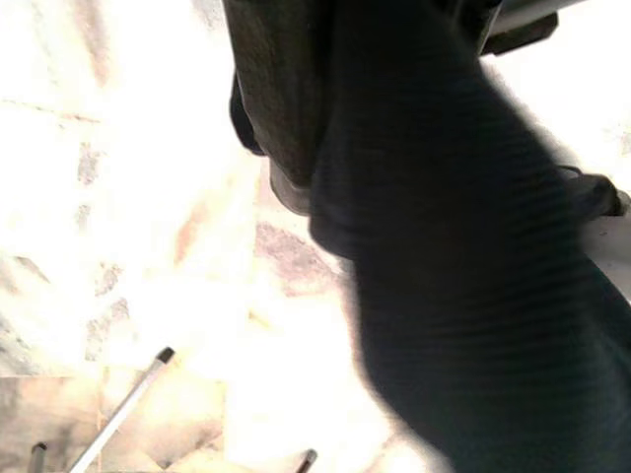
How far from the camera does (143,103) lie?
729mm

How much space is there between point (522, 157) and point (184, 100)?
2.496 feet

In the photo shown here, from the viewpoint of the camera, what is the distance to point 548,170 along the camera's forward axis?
0.068 meters

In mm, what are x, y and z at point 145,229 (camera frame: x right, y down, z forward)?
(-352, -27, 809)

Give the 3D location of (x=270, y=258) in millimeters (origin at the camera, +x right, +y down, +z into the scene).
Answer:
(-97, 35, 838)

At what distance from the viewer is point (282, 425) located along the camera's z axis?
38.99 inches

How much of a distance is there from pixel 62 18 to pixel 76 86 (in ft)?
0.359

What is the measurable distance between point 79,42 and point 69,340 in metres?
0.631

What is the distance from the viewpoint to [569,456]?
6.4 centimetres

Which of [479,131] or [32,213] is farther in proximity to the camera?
[32,213]

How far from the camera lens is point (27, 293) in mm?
855

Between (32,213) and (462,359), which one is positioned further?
(32,213)

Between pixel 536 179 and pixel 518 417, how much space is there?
40 mm

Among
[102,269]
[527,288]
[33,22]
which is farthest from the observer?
[102,269]

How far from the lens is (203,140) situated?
754 millimetres

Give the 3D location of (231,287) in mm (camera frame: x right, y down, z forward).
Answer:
(-185, 98, 857)

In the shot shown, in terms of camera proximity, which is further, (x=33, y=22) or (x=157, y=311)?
(x=157, y=311)

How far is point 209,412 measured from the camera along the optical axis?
3.176 ft

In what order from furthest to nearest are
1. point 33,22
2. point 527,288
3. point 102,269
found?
point 102,269, point 33,22, point 527,288

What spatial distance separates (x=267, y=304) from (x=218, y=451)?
0.452 m

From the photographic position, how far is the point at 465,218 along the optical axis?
0.080 meters

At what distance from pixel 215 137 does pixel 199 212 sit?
15.4cm

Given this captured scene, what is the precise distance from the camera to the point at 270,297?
0.868 metres
